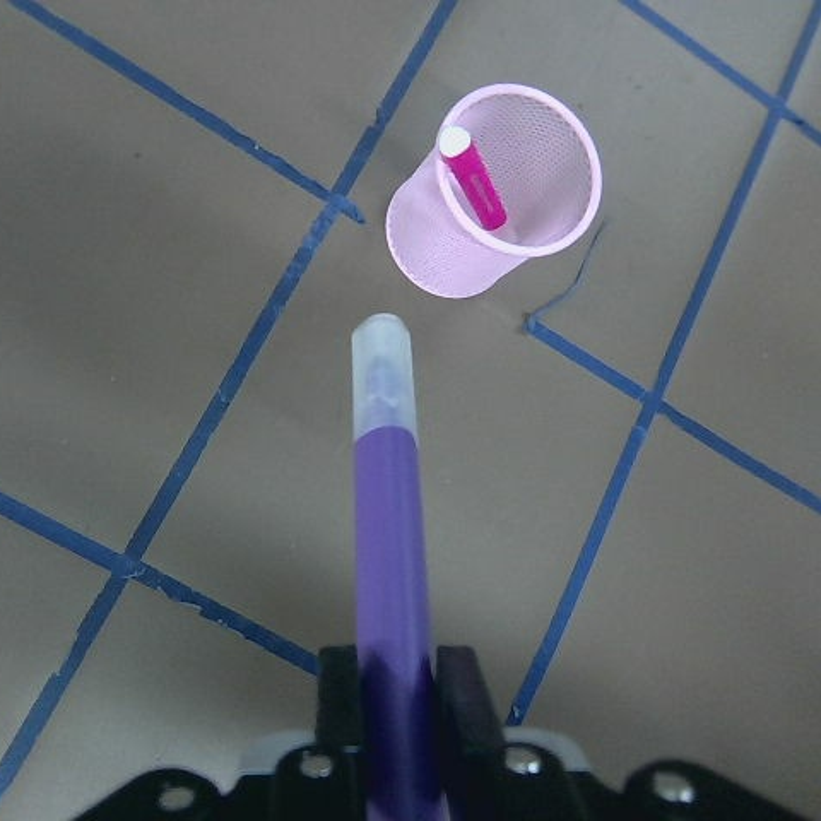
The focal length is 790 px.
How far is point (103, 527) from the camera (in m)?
0.412
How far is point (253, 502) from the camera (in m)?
0.429
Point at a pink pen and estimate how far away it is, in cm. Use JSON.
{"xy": [460, 154], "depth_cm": 35.8}
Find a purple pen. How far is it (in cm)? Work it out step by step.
Location: (392, 599)
Opposite edges: (356, 570), (425, 566)
Size in pixels = √((425 − 356)² + (570 − 566)²) = 69 px
Actual size ≈ 1.4 cm
Distance from the camera = focal length × actual size / size in pixels = 790 × 1.4 / 69 = 16.0 cm
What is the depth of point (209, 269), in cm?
43.5
